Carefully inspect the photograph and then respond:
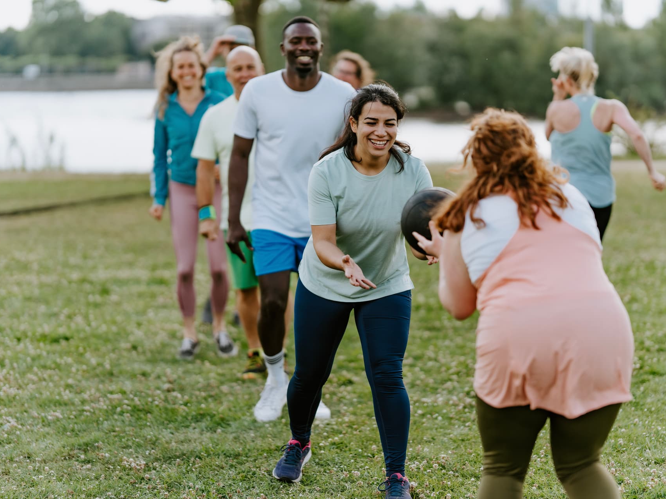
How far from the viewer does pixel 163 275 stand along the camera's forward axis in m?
10.3

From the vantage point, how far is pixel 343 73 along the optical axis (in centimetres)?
758

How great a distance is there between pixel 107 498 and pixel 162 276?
20.0ft

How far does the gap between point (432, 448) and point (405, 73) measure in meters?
59.6

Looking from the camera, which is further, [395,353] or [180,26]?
[180,26]

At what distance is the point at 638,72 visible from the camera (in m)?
42.8

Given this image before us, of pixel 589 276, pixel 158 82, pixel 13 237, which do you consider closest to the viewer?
pixel 589 276

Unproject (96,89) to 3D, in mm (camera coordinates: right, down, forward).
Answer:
(-11287, -7677, 39443)

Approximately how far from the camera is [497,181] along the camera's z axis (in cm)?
293

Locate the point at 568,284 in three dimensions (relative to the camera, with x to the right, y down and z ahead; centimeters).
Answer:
(81, 12, 282)

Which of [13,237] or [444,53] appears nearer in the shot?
[13,237]

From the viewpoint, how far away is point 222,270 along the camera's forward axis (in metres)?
7.08

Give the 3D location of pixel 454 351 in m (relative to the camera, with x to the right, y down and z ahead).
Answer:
(1.03, 0.86, 6.96)

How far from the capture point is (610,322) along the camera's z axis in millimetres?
2819

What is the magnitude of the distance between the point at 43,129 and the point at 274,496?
20.1m

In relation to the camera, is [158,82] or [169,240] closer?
[158,82]

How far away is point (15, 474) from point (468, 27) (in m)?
62.7

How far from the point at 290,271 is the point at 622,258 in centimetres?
667

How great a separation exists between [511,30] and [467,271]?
6197 cm

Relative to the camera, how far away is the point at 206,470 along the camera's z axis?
15.1ft

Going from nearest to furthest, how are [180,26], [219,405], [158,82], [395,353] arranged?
[395,353] → [219,405] → [158,82] → [180,26]

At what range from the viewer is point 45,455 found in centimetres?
477

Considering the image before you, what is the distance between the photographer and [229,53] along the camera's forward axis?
6.34 meters
